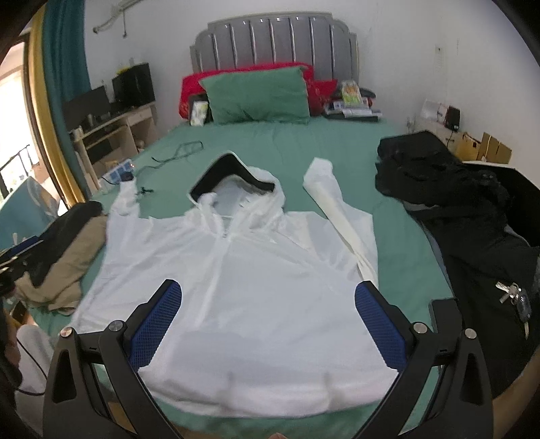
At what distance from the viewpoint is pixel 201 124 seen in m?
1.256

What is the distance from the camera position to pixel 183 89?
1226 millimetres

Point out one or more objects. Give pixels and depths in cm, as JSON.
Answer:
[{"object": "desk", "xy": [111, 128], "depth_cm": 132.6}]

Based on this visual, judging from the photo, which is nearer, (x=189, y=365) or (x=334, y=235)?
(x=189, y=365)

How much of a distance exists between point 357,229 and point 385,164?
28.4 cm

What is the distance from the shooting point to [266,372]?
0.667 ft

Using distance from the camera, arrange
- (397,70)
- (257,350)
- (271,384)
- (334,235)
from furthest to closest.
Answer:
(397,70) → (334,235) → (257,350) → (271,384)

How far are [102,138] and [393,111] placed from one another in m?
2.649

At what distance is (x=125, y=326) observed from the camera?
0.064 meters

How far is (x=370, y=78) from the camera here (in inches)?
54.15

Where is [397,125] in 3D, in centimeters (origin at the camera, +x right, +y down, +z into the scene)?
(130.2, -98.0, 162.9)

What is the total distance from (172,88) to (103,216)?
1.743 m

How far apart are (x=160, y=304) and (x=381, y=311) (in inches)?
4.06

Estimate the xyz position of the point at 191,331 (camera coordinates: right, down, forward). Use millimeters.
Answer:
(-117, 166, 275)

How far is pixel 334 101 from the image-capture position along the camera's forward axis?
3.795 ft

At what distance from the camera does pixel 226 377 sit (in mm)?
190

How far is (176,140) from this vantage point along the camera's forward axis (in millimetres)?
1054

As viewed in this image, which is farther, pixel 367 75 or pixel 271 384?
pixel 367 75
